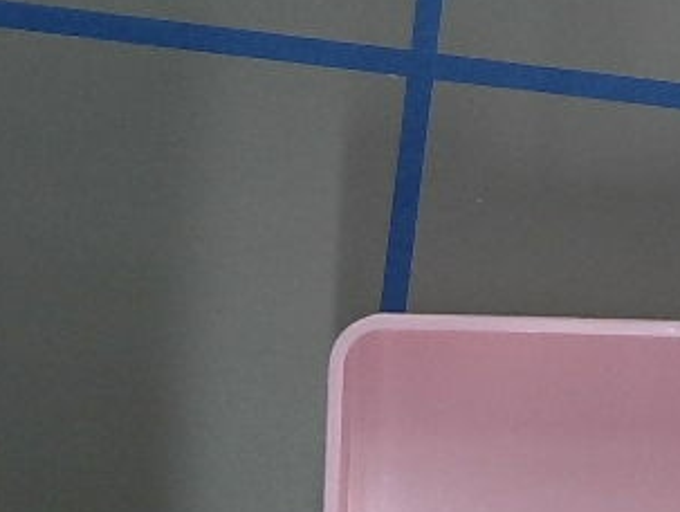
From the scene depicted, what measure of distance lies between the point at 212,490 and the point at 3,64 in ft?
0.583

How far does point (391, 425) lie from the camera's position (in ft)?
1.303

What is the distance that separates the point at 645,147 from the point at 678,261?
47 mm

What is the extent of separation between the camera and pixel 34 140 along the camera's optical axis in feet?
1.284

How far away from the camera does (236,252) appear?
395mm

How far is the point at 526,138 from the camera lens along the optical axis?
0.397 meters

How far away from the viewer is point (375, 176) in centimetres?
39.6

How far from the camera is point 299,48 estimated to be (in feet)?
1.290

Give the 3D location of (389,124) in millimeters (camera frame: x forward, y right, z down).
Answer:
(395, 19, -50)

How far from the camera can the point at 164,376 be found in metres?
0.396

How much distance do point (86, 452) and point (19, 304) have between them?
6.1cm

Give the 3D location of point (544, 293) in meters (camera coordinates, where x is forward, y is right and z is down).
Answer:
(0.399, 0.079, 0.014)

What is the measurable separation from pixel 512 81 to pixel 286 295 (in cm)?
12.0

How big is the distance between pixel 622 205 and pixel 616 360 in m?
0.060

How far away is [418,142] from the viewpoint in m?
0.396

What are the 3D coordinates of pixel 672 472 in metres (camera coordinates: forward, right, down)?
(0.401, 0.128, 0.084)

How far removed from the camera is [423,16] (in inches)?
15.52

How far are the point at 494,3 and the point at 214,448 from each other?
20.1cm
